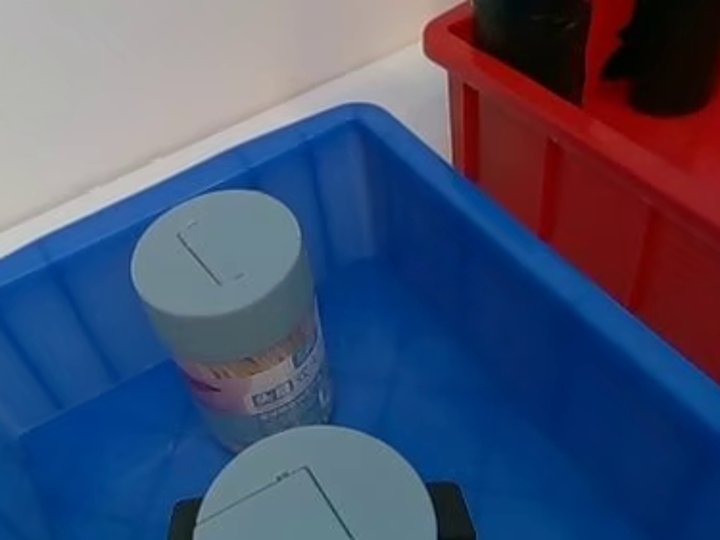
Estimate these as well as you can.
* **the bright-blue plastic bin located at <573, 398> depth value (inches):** 8.8
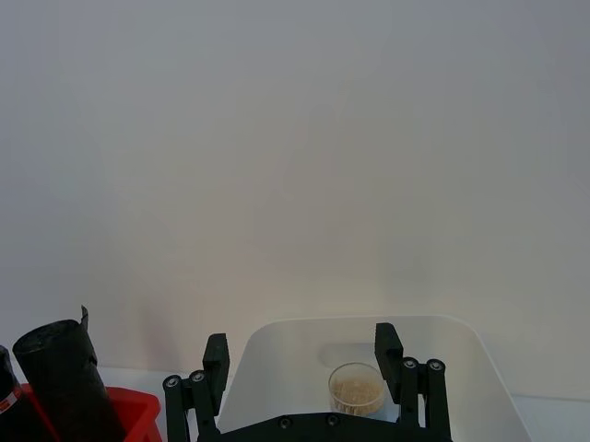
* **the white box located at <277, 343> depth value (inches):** 13.4
